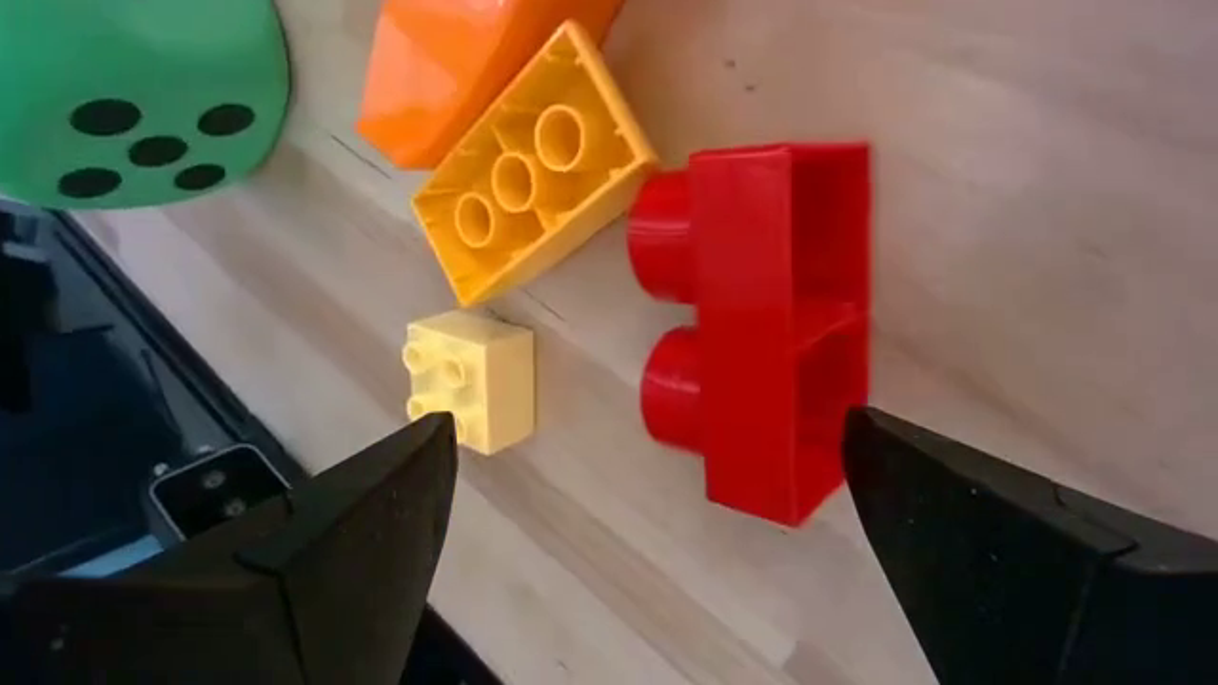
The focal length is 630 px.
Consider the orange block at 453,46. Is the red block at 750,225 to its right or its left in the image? right
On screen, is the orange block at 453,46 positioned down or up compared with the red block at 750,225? up
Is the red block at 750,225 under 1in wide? no
